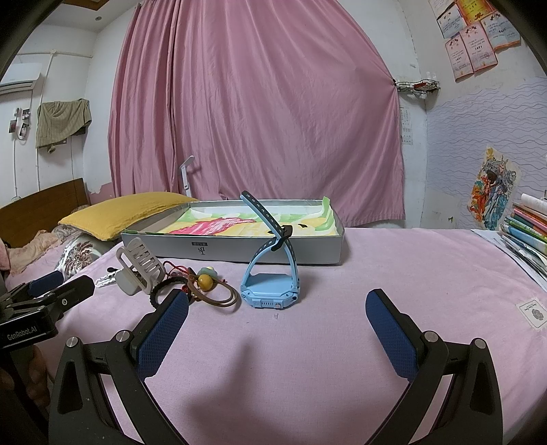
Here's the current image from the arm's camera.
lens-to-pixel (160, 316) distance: 78 millimetres
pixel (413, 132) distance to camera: 1108 millimetres
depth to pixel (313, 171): 1331 millimetres
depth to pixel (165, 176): 1543 millimetres
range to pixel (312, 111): 1179 millimetres
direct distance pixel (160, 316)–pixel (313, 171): 1359 millimetres
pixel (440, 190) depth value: 1018 millimetres
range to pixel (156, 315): 78 millimetres
